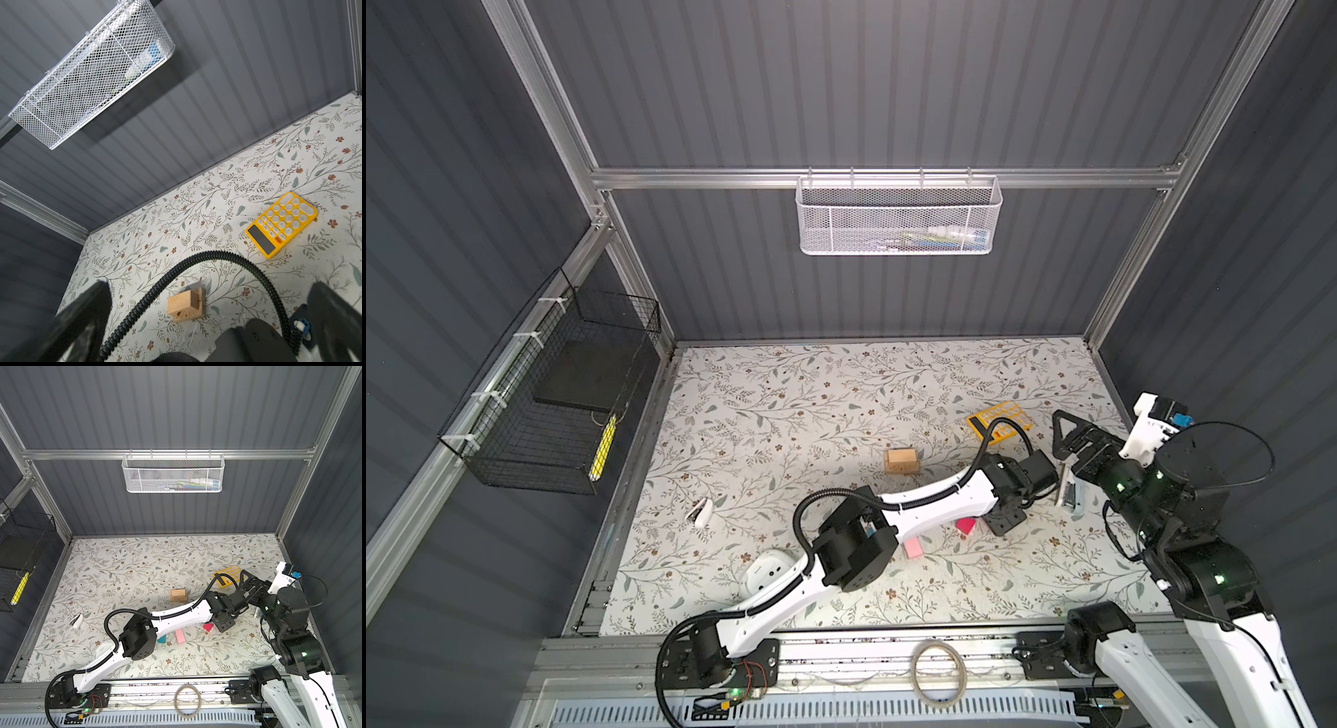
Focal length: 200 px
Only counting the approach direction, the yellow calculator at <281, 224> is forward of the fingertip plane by 0.28 meters.
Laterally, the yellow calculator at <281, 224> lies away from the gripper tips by 0.16 meters to the right.
